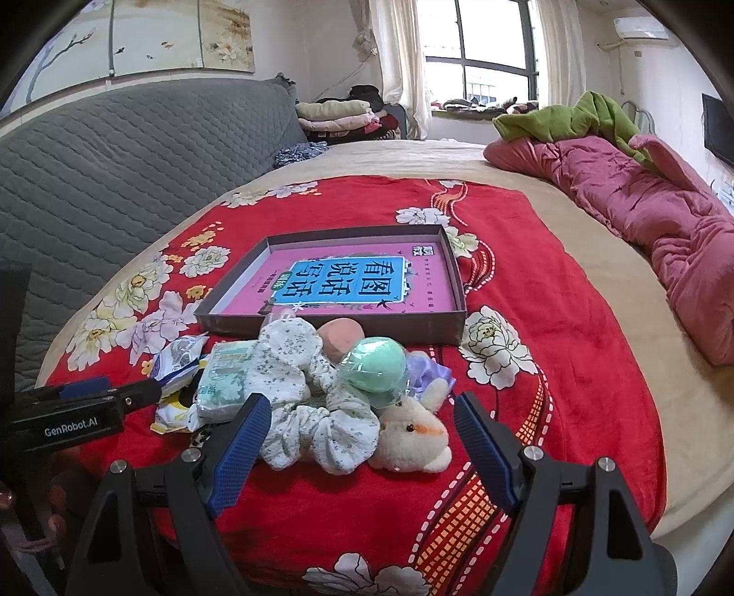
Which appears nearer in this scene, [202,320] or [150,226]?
[202,320]

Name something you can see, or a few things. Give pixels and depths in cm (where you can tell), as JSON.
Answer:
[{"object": "red blanket", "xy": [573, 367], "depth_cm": 21.6}, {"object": "tissue pack", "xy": [225, 384], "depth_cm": 19.6}, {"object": "box", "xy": [456, 285]}, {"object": "pink book", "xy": [349, 279], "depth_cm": 36.3}, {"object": "floral scrunchie", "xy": [316, 412], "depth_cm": 16.2}]

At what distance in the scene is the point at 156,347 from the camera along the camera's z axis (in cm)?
27.9

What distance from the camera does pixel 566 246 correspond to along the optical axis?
1.354 feet

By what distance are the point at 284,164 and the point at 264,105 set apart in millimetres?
405

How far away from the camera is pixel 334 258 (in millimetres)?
420

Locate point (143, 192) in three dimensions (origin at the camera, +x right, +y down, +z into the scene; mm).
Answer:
(-641, -372, 564)

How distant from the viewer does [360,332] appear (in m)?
0.252

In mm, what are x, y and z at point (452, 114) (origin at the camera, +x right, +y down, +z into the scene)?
(874, -2049, 2141)

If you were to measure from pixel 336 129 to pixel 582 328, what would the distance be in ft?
6.263

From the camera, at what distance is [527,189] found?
0.678 metres

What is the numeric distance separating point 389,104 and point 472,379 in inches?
106.53

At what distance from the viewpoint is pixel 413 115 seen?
2056 mm

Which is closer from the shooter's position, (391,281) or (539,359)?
(539,359)

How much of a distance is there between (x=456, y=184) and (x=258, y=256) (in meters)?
0.512

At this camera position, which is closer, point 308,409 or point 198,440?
point 308,409

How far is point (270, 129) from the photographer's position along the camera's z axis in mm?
1202

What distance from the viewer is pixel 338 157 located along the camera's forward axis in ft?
3.826
